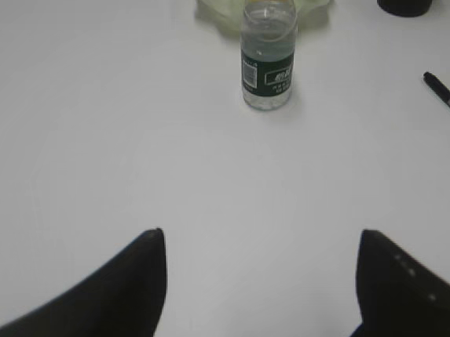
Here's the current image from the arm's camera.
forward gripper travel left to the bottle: 11 in
